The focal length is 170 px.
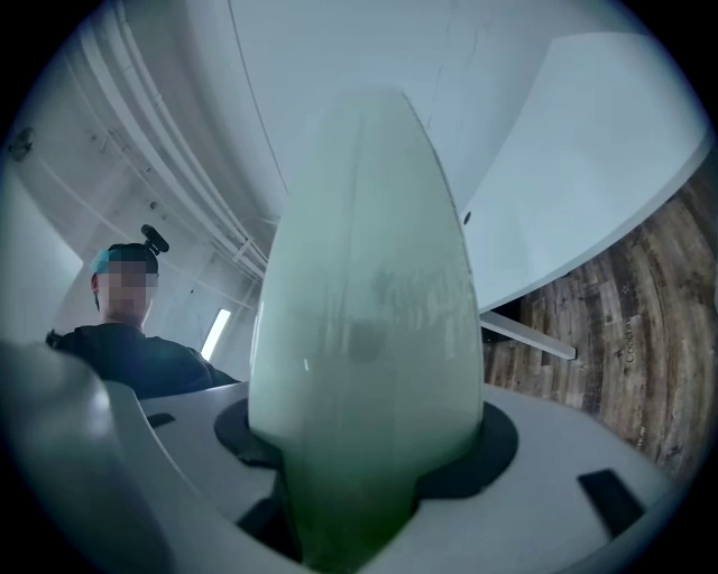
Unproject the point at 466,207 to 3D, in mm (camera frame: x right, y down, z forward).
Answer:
(538, -398, 734)

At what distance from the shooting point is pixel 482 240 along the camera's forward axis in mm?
499

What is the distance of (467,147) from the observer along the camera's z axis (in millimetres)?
597

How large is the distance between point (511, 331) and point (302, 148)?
148.3 cm

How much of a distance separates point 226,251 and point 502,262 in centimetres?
271.7

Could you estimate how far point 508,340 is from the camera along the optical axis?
96.4cm

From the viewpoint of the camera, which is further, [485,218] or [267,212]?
[267,212]

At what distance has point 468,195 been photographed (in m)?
0.822

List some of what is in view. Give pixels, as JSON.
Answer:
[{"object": "table", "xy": [595, 157]}, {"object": "board", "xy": [370, 303]}]

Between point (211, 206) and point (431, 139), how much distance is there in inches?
69.56

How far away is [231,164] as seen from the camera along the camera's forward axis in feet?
3.885

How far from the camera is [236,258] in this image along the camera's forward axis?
1.702m

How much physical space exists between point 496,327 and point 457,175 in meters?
0.794

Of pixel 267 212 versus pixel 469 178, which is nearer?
pixel 469 178

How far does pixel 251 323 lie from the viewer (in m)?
2.960

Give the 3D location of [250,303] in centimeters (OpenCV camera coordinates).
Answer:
(-213.9, 33.6, 297.8)

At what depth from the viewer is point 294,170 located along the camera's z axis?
1.101 meters
